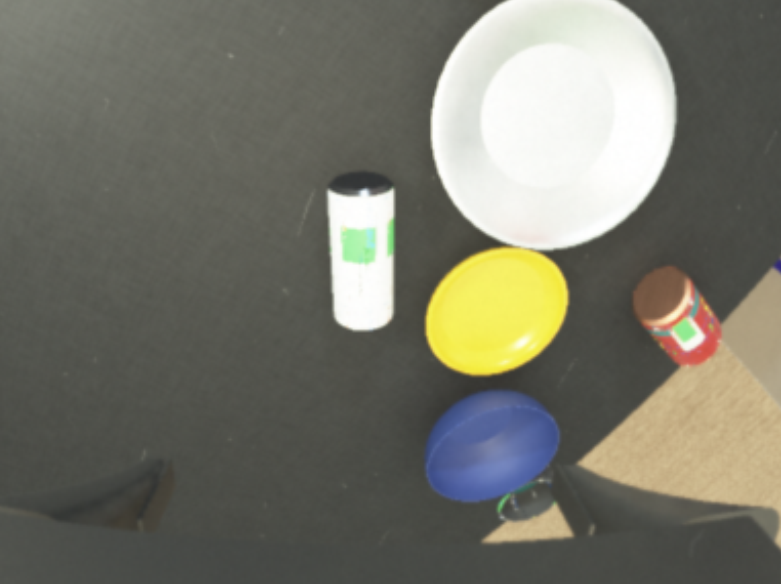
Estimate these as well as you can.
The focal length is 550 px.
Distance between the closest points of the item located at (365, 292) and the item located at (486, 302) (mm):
38
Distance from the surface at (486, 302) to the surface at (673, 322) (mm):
203
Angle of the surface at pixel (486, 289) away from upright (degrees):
90
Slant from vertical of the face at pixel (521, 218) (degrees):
61
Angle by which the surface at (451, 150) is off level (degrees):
33
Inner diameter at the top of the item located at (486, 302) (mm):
144
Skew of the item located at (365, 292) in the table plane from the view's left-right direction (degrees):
89
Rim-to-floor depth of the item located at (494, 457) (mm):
61
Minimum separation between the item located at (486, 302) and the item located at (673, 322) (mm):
86
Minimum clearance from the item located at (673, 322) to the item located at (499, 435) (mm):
142
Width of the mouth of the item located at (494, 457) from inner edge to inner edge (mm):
155
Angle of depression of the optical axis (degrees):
57
